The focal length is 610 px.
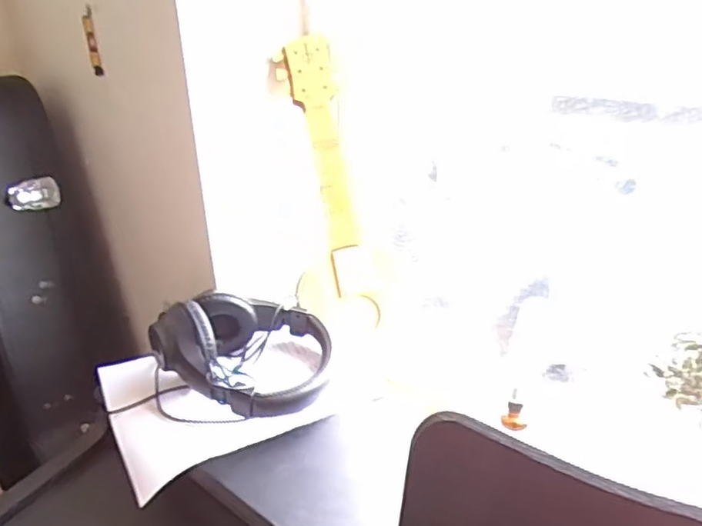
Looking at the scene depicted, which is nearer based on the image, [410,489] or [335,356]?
[410,489]

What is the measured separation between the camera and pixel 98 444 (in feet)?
2.149

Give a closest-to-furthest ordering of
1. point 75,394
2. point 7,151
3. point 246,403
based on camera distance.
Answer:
point 246,403
point 7,151
point 75,394

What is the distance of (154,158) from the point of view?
3.103ft

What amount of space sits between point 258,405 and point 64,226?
55.3cm

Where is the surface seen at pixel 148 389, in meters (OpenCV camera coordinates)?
(-0.220, 0.138, 0.665)

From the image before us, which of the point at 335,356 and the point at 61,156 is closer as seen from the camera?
the point at 335,356

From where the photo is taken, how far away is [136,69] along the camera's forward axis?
0.892 meters

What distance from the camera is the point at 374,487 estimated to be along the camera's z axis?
524mm

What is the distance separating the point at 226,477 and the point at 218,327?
7.85 inches

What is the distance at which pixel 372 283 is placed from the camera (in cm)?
79.1

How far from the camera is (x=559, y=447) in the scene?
29.31 inches

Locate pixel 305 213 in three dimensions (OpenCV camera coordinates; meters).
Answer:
(-0.066, -0.073, 0.896)

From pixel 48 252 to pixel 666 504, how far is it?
901 millimetres

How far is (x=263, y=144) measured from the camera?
834 mm

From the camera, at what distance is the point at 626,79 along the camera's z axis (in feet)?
4.288

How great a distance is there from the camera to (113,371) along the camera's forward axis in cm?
70.6

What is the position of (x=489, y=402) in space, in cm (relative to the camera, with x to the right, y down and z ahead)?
(17.4, 17.5, 76.7)

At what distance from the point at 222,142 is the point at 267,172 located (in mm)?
83

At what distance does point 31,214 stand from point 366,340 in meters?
0.549

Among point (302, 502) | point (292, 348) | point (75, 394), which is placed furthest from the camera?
point (75, 394)

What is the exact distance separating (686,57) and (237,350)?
45.53 inches

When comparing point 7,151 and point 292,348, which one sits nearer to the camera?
point 292,348
